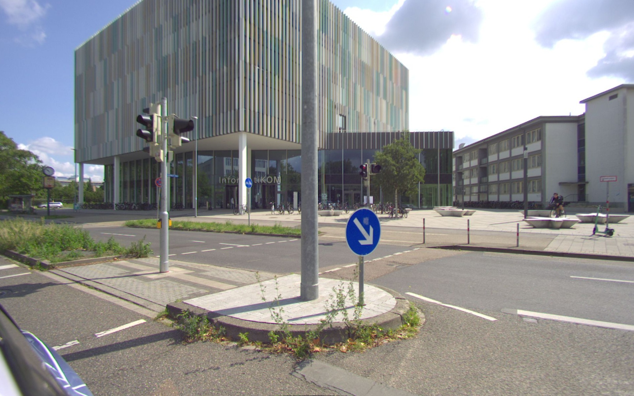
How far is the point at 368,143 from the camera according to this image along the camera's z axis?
1731 inches

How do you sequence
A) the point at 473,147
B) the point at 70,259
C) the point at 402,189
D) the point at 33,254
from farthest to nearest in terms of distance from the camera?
the point at 473,147, the point at 402,189, the point at 33,254, the point at 70,259

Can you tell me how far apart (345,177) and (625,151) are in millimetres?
29620

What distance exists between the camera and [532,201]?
4323cm

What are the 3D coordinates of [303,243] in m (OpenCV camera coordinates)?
(-0.35, 1.92, 14.06)

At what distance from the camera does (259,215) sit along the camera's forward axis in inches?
1574

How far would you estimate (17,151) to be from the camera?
59.6 metres

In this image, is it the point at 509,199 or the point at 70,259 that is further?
the point at 509,199

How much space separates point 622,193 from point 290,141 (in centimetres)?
3560

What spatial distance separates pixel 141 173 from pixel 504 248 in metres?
54.8

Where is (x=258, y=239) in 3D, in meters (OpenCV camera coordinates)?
(-2.56, 1.97, 15.68)

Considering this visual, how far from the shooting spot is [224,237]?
637 inches

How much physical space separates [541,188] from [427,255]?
40.1 m

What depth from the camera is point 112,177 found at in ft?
201

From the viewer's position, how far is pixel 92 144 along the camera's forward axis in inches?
2162

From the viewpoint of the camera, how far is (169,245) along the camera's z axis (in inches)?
507

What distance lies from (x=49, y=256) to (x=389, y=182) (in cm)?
1922

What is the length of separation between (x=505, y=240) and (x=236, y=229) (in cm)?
1345

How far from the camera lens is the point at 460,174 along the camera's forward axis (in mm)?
67619

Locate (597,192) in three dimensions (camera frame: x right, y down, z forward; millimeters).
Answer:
(32530, -456, 37580)

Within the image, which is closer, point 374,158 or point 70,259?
point 70,259

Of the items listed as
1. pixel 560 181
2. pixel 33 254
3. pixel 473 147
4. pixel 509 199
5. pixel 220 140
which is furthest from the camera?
pixel 473 147

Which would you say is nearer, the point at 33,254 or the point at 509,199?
the point at 33,254
